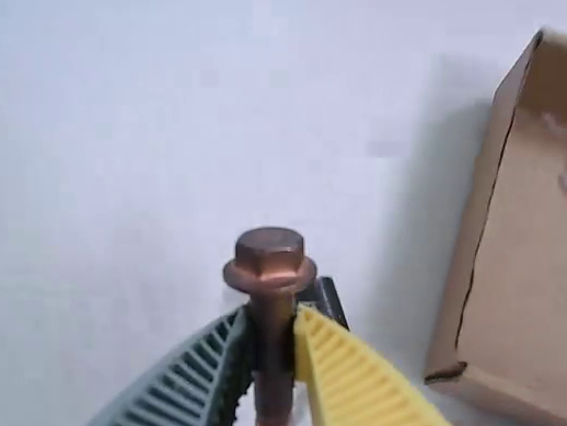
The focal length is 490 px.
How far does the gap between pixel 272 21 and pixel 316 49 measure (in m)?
0.03

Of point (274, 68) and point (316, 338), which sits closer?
point (316, 338)

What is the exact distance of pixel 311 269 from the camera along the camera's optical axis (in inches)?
4.78

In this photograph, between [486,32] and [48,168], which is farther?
[486,32]

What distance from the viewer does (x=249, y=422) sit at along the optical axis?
194 mm

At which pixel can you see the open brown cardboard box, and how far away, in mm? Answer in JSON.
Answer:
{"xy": [551, 292], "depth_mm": 229}

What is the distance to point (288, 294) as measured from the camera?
0.12 m

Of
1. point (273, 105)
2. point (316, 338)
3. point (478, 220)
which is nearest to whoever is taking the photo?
point (316, 338)

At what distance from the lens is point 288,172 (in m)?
0.25

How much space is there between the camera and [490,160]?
0.755 ft

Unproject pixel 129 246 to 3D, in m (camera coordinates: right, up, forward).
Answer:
(-0.069, -0.015, 0.223)

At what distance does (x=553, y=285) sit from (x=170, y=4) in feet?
0.84

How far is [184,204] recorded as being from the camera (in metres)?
0.24

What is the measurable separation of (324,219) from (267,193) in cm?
3.1

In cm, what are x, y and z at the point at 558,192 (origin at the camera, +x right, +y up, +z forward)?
(14.0, 1.1, 25.2)

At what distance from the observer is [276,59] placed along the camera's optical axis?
0.933 ft

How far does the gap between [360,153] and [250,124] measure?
2.37 inches

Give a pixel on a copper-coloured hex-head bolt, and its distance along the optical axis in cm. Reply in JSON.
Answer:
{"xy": [269, 264], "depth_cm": 11.6}

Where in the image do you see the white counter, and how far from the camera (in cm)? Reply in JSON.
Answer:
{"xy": [103, 130], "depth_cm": 25.1}

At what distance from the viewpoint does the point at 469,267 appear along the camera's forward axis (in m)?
0.20
